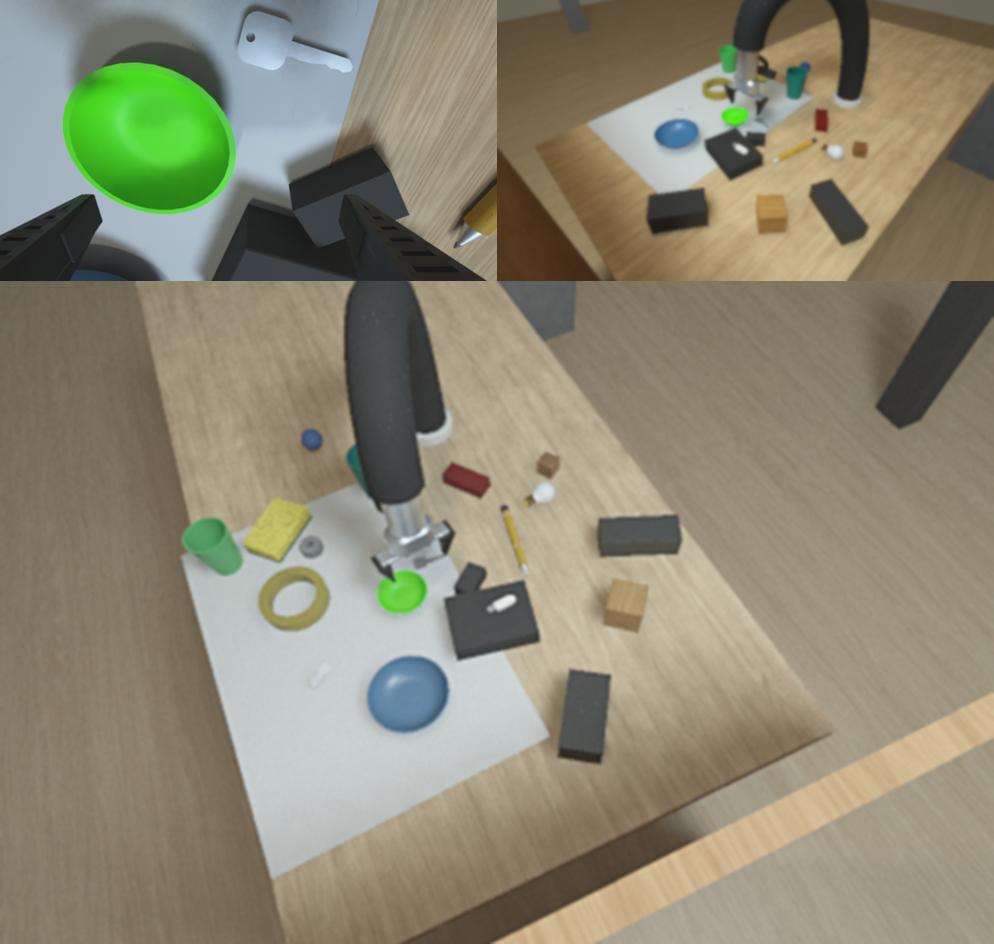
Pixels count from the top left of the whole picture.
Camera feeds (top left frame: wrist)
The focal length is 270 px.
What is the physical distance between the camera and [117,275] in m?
0.21

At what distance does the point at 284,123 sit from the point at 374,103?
4.6cm

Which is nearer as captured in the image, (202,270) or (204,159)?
(204,159)

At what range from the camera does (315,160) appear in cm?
15.3

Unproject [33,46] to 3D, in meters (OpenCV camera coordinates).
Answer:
(-0.103, -0.045, 0.129)

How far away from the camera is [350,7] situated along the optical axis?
0.381 feet

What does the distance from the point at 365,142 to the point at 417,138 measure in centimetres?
2.8

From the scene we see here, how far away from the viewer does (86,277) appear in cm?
17.5

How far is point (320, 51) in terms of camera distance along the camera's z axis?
0.12m

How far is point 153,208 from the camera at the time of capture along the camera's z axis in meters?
0.14

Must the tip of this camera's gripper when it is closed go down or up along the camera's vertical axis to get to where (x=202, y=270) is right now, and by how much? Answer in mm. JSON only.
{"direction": "down", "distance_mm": 75}

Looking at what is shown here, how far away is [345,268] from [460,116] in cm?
10.1

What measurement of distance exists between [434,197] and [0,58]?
0.815ft

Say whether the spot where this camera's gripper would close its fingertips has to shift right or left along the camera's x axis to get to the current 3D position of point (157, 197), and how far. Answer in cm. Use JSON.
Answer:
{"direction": "left", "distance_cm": 4.0}

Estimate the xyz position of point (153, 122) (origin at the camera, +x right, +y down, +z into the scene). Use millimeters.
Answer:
(-50, -9, 141)

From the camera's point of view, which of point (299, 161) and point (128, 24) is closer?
point (128, 24)

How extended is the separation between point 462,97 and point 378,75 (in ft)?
0.15

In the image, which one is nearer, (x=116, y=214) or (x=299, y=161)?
(x=299, y=161)

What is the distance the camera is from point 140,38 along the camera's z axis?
125 millimetres

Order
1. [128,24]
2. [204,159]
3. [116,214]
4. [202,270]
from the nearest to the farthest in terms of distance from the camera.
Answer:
[128,24] → [204,159] → [116,214] → [202,270]

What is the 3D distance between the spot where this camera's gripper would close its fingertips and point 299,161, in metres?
0.07

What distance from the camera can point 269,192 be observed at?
0.541 feet

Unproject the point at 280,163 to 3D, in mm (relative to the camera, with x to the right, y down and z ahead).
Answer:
(18, 13, 155)

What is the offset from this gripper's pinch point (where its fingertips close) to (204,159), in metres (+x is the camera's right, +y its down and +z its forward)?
(-0.014, -0.012, 0.055)

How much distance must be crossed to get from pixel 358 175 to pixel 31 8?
0.565 ft

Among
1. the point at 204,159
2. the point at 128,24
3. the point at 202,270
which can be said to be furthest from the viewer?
the point at 202,270

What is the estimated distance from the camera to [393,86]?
13.2 cm
